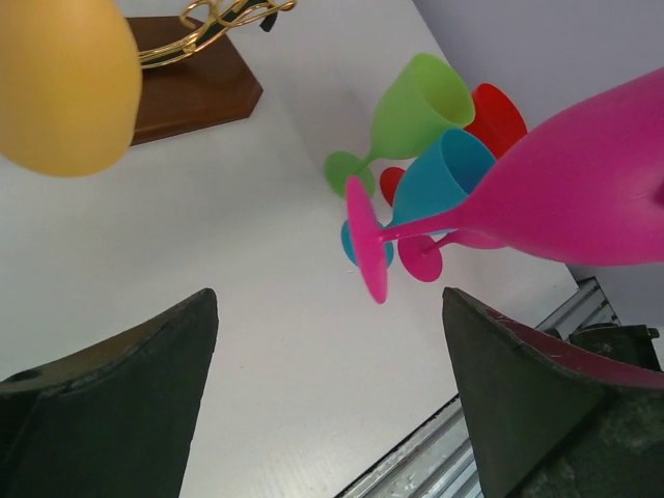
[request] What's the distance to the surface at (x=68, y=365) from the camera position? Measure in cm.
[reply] Estimated at 8.1 cm.
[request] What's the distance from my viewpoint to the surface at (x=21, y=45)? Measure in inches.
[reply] The depth is 6.9 in.
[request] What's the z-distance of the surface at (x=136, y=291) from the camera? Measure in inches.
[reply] I'd say 12.9 in.
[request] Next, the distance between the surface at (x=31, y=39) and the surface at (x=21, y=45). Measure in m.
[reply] Straight line: 0.006 m.
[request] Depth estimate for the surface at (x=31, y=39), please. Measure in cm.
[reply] I'd say 17.5 cm.
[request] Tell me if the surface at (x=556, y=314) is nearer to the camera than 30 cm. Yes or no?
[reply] No.
